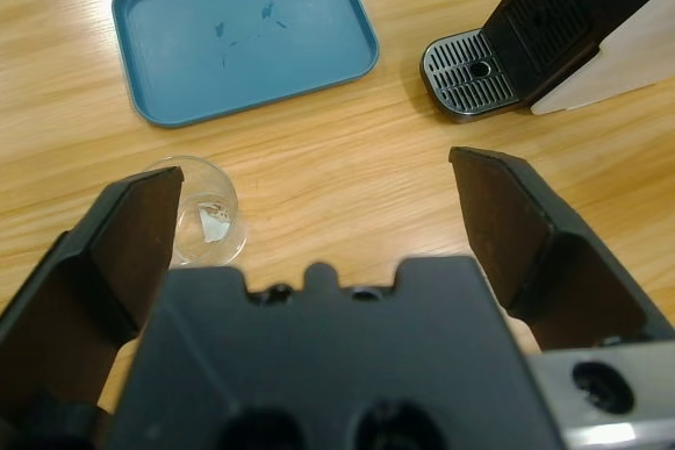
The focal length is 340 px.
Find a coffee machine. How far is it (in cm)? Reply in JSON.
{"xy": [618, 19], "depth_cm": 21.6}
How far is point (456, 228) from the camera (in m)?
0.307
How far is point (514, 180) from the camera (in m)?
0.086
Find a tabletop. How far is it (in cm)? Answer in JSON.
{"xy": [24, 90], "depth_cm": 31.8}
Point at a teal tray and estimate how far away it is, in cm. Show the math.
Position in the image: (244, 28)
Endpoints: (123, 60), (360, 3)
Apparent size = √((360 - 123)² + (60 - 3)²) = 244 px
Real size ≈ 24.1 cm
Depth = focal length · real size / apparent size = 340 · 24.1 / 244 = 33.6 cm
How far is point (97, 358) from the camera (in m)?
0.078
